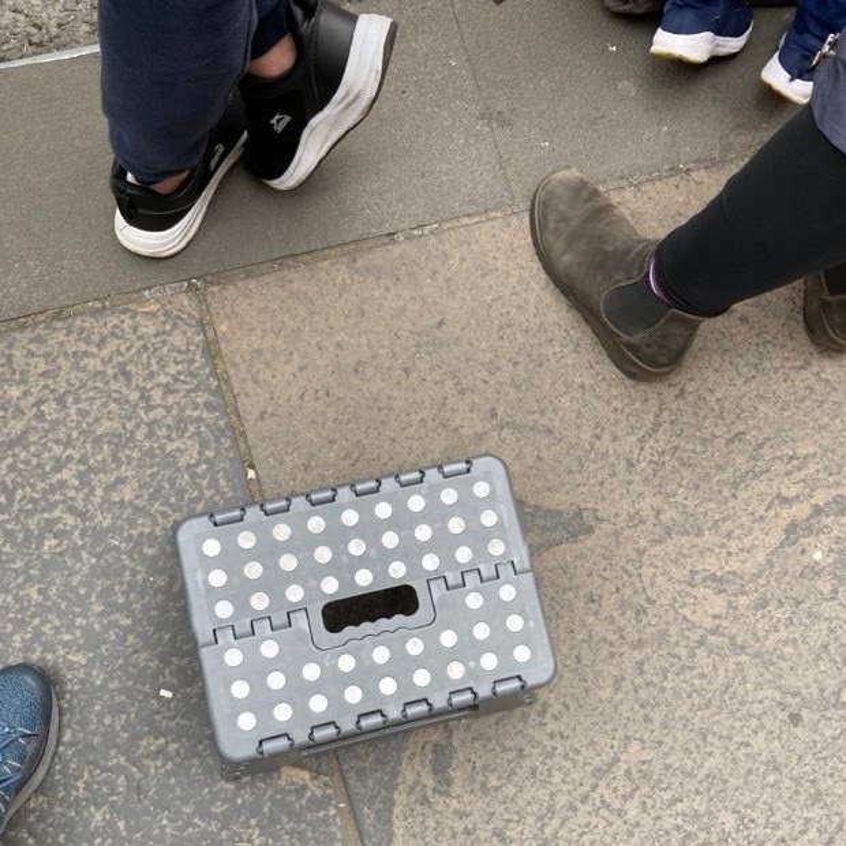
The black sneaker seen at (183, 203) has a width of 0.11 m.
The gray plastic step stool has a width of 0.32 m.
